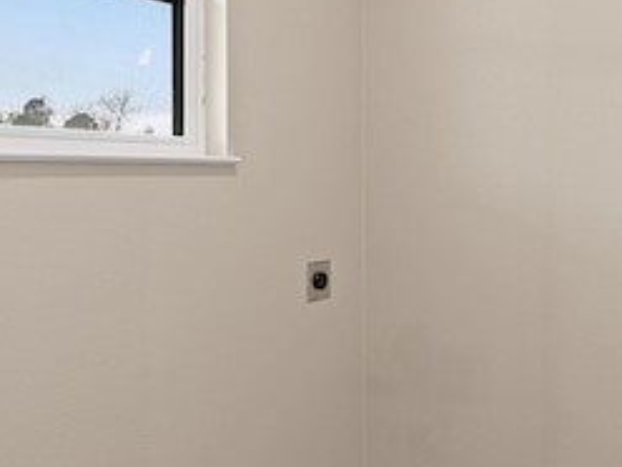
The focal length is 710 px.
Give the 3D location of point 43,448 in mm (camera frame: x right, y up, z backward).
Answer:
(-550, -434, -1472)

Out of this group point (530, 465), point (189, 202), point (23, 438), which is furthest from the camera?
point (530, 465)

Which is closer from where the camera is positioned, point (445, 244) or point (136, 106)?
point (136, 106)

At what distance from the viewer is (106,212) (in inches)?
61.1

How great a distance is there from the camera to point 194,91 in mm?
1847

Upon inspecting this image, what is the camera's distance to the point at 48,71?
60.7 inches

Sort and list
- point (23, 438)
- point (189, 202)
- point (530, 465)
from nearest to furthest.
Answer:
point (23, 438), point (189, 202), point (530, 465)

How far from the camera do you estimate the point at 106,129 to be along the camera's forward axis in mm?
1681

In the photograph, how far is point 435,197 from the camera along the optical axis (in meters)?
2.21

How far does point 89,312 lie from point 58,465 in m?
0.32

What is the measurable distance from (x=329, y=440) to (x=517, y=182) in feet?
3.19

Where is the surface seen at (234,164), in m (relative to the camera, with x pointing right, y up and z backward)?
(-0.20, 0.19, -1.86)

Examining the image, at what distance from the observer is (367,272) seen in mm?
2382

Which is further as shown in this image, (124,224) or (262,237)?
(262,237)

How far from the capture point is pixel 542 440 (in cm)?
208

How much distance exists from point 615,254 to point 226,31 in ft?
3.84

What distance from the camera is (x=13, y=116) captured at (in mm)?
1476

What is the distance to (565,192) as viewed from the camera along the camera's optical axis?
1.98 metres

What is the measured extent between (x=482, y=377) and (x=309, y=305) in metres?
0.55

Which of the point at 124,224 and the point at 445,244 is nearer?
the point at 124,224

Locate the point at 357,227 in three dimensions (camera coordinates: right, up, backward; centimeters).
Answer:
(15, 3, -235)

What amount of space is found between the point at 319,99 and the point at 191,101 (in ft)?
1.49

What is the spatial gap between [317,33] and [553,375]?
3.88 feet
